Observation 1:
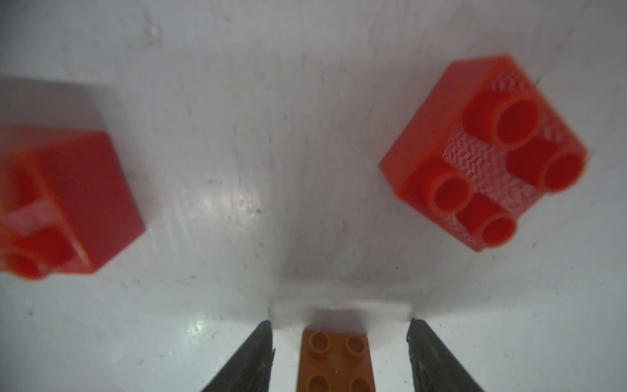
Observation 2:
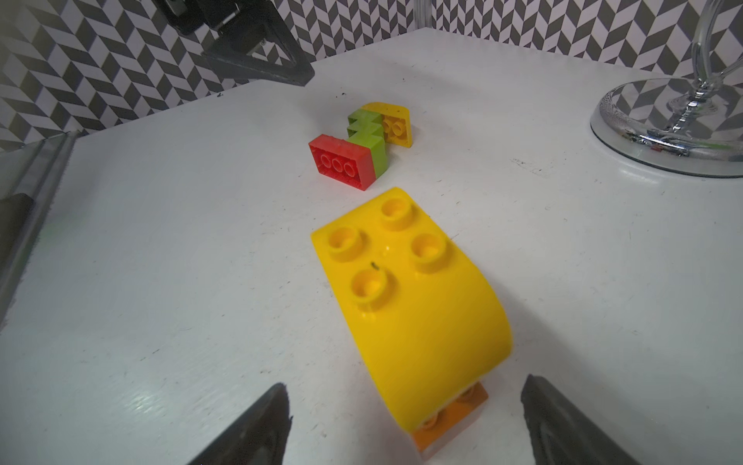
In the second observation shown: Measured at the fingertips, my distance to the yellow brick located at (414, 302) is 0.045 metres.
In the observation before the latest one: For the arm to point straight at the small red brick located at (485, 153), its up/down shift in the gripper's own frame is 0.074 metres up.
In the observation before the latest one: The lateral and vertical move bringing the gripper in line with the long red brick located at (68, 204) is 0.066 metres to the left and 0.064 metres up.
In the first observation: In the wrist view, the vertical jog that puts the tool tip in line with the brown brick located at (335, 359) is 0.008 metres down.
